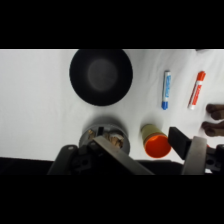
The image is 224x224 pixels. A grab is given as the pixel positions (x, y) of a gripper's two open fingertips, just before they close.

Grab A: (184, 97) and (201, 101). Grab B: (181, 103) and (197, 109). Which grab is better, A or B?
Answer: A

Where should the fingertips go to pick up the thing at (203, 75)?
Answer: [[190, 89], [201, 91]]

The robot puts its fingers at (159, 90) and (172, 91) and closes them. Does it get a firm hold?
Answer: Yes

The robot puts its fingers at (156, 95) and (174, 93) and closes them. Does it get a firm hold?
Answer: Yes

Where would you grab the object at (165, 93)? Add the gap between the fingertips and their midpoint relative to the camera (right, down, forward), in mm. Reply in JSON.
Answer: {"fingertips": [[159, 91], [171, 91]], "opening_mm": 38, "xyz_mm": [175, -74, 398]}

